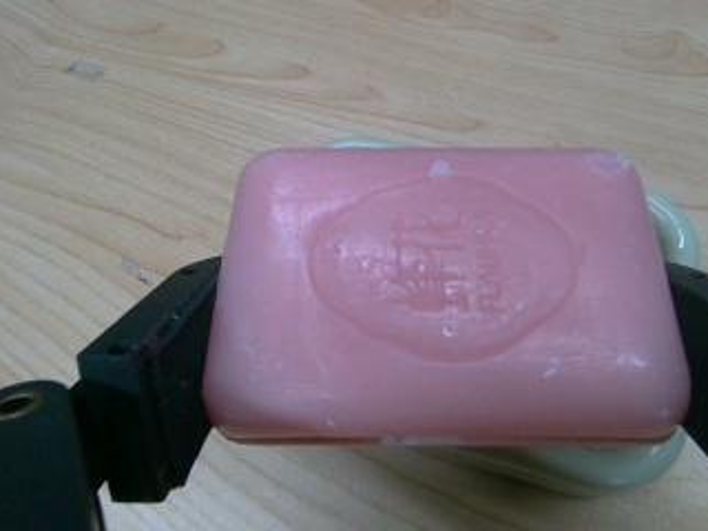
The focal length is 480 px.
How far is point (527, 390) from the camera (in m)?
0.068
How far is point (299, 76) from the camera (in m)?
0.219
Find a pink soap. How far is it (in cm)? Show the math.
Location: (448, 293)
Endpoints: (217, 296), (669, 296)
Apparent span = 669 − 217 = 452 px
Real span ≈ 7.1 cm
Depth = focal length × real span / apparent span = 480 × 7.1 / 452 = 7.5 cm
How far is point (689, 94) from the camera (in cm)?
19.1
